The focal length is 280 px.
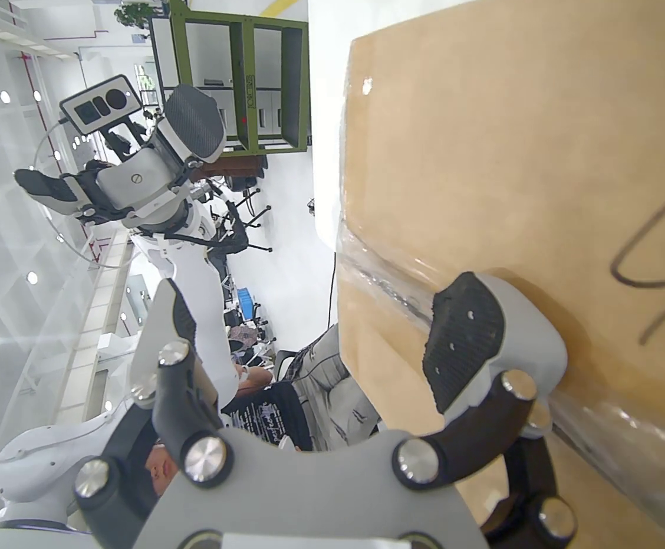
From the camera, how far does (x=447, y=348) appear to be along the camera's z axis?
0.090m

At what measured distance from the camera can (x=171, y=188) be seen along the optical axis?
241mm

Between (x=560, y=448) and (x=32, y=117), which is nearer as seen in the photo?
(x=560, y=448)

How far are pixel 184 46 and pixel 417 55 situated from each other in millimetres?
1565

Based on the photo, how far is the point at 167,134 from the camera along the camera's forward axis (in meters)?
0.217

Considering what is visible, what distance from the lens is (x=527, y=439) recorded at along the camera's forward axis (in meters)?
0.072

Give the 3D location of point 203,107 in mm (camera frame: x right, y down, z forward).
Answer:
(-101, -129, 209)

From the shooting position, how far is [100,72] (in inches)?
173.49

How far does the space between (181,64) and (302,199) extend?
1203 millimetres

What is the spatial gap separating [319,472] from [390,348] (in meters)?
0.118

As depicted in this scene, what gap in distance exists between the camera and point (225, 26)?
4.085 feet

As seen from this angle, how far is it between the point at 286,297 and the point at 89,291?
186.43 inches

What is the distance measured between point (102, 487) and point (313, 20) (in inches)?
21.50

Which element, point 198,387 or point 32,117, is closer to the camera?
point 198,387

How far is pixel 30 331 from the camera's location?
149.76 inches

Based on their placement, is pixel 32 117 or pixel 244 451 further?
pixel 32 117

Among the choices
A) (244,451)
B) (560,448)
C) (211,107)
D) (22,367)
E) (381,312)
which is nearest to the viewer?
(244,451)

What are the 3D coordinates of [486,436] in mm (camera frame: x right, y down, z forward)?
(34, 36, 62)

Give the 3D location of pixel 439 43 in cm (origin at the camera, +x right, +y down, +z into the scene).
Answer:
(3.4, -7.4, 8.5)

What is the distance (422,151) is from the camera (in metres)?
0.104

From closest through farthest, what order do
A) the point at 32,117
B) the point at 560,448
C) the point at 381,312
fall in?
the point at 560,448, the point at 381,312, the point at 32,117

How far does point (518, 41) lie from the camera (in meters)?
0.066
